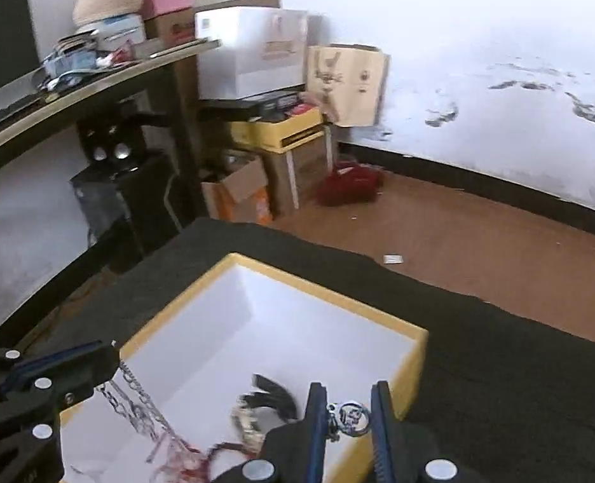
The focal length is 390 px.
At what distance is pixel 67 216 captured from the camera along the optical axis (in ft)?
4.25

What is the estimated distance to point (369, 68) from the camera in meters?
1.48

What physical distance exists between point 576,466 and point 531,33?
1.40 metres

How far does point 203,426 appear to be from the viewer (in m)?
0.39

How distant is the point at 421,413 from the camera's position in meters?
0.37

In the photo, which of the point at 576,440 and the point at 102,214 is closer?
the point at 576,440

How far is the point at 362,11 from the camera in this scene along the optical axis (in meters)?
1.45

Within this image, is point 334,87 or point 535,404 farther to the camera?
point 334,87

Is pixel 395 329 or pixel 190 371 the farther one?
pixel 190 371

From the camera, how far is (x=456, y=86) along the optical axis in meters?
1.39

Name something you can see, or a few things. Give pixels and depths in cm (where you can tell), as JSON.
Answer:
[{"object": "silver chain", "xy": [138, 412]}, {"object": "small silver ring charm", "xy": [353, 417]}, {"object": "black cloth", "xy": [571, 457], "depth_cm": 28.6}]

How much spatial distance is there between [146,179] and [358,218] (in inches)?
31.88

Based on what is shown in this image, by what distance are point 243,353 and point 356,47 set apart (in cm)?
137.2

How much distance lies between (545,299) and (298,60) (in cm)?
132.4

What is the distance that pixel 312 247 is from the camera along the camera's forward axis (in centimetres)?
64.2

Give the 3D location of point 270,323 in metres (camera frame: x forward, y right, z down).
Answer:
(0.499, -0.036, 0.105)

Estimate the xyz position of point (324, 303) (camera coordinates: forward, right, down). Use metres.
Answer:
(0.399, 0.028, 0.064)

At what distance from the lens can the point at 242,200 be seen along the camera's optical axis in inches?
53.23
